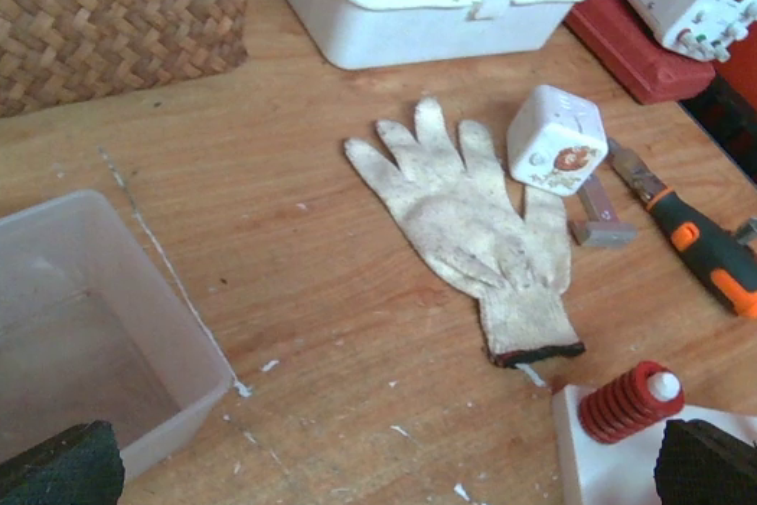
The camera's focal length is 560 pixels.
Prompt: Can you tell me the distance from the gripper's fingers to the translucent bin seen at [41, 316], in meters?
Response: 0.242

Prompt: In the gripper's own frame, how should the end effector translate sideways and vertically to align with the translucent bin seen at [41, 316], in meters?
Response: 0.169 left; 0.074 down

